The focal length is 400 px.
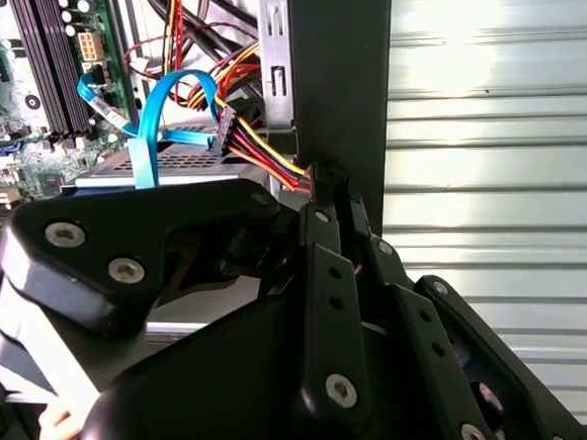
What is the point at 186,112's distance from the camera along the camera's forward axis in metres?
0.323

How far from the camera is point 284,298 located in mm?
89

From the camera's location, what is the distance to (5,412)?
1.643 metres

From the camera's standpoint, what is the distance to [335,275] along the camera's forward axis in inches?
3.67

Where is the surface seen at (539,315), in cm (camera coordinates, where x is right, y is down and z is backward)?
(24.9, 9.6, -39.4)

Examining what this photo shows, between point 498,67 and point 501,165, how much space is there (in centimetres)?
7.9

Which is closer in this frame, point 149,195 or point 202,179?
point 149,195

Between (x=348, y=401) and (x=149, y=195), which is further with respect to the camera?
(x=149, y=195)

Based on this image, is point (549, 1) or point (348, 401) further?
point (549, 1)

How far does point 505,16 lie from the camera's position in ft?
0.925

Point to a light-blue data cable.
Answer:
(146, 124)

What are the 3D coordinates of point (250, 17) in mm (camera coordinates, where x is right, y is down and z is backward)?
(-31, -145, -286)

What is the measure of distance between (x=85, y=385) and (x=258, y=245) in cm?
6.0

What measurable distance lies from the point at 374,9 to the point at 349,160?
55mm

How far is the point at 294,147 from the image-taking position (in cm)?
16.7

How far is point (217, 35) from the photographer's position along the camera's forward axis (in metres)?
0.245

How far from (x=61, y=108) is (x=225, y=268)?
0.284 metres

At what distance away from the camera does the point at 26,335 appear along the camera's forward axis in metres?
0.073
